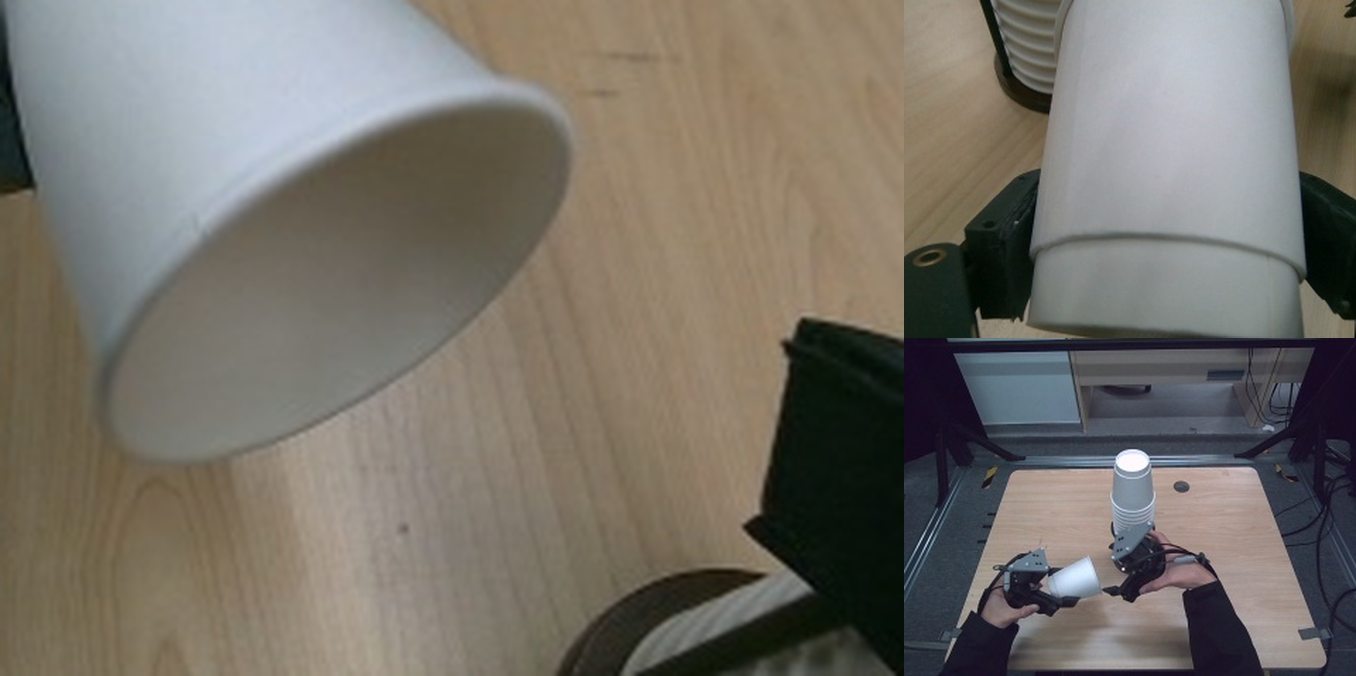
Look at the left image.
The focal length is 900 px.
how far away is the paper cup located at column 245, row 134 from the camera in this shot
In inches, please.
approx. 3.9 in

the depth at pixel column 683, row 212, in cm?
approx. 32.8 cm

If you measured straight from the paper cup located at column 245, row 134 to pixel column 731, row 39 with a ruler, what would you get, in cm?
approx. 32.8 cm

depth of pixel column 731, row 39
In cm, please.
approx. 38.3 cm

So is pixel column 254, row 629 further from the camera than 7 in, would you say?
yes

